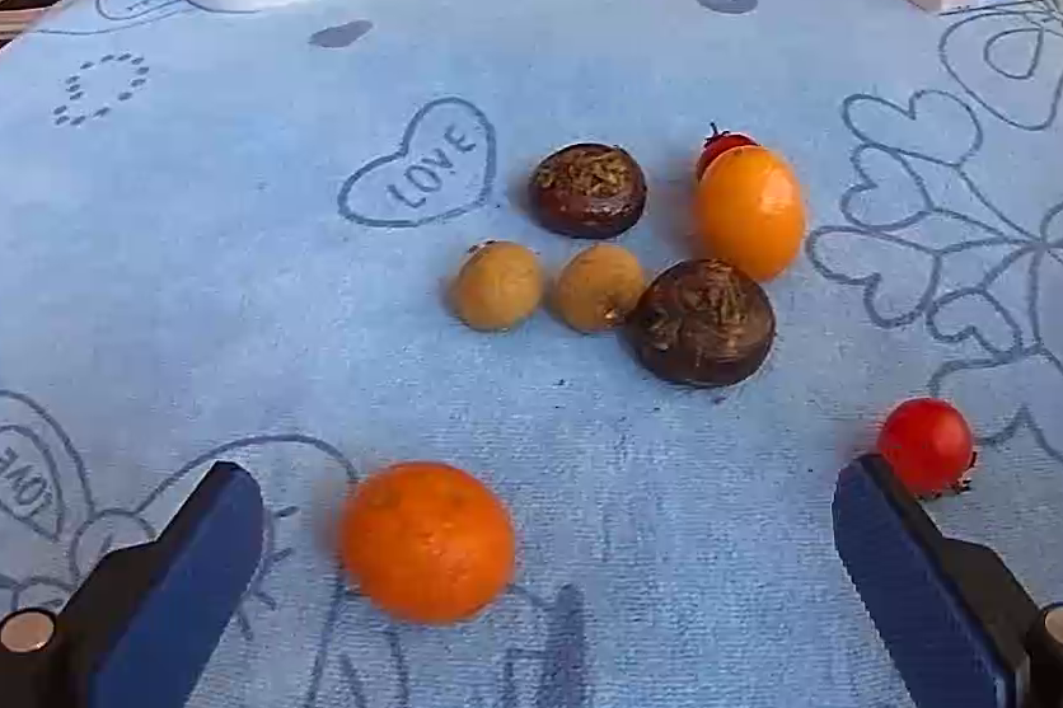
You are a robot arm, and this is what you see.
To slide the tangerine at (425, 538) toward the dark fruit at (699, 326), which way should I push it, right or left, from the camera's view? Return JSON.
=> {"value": "right"}
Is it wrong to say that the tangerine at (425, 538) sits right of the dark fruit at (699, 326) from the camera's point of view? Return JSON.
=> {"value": "yes"}
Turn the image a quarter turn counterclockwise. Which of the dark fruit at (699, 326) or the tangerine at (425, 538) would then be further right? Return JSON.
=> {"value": "the tangerine"}
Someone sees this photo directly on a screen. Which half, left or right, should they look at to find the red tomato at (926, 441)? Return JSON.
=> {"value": "right"}
